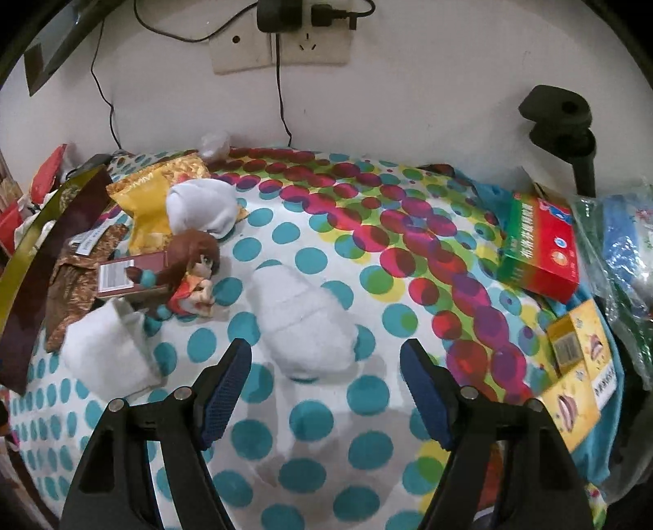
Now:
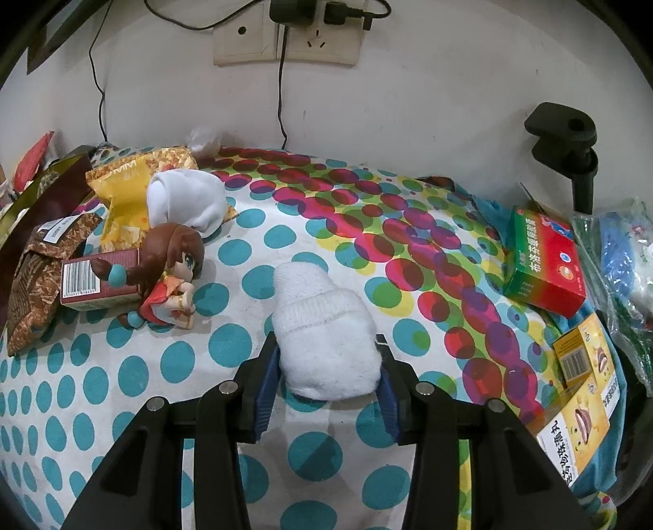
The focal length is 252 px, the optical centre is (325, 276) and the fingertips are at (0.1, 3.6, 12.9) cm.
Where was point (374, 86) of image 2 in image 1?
[367, 82]
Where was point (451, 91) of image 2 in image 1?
[442, 80]
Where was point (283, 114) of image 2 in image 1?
[285, 114]
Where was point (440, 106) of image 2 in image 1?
[432, 95]
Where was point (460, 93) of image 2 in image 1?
[451, 81]
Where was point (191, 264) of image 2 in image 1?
[209, 264]
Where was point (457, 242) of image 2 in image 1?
[453, 229]
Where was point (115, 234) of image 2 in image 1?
[141, 240]
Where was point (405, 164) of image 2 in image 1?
[405, 153]
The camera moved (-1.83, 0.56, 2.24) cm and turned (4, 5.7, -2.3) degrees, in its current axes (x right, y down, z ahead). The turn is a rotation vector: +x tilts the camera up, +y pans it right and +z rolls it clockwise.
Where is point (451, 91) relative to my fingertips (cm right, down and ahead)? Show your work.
Match in image 1: (442, 80)
Lens distortion: large, but it has little effect on this depth
With the camera's turn undone = (442, 80) rotated by (-4, -5.7, 2.3) degrees = (415, 118)
Parallax in x = 415 - 451 = -36 px
Pixels from centre = 415 - 325 = 90 px
Depth = (focal length * move right - pixels from centre * move ahead) / parallax = (252 * (-1.83) - 90 * 2.24) / (-36) = (-461.16 - 201.6) / (-36) = -662.76 / (-36) = 18.4 cm
Right of the camera: about 13.1 cm
Down from the camera: about -19.4 cm
From the fingertips = (right, down, depth) - fingertips = (13.1, -19.4, 18.4) - (0.1, 3.6, 12.9) = (13.0, -23.0, 5.5) cm
Between the fingers? no
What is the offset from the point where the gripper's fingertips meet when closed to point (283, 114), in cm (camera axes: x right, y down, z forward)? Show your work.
Match in image 1: (285, 114)
Lens distortion: large, but it has little effect on this depth
With the camera's turn undone = (285, 114) rotated by (-4, -5.7, 2.3) degrees = (267, 133)
Parallax in y = 133 - 114 = 19 px
Pixels from centre = 133 - 276 = -143 px
Depth = (focal length * move down - pixels from centre * move ahead) / parallax = (252 * 0.56 - (-143) * 2.24) / 19 = (141.12 - (-320.32)) / 19 = 461.44 / 19 = 24.3 cm
Right of the camera: about -4.9 cm
Down from the camera: about -18.7 cm
From the fingertips = (right, down, depth) - fingertips = (-4.9, -18.7, 24.3) - (0.1, 3.6, 12.9) = (-5.0, -22.3, 11.4) cm
Between the fingers? no
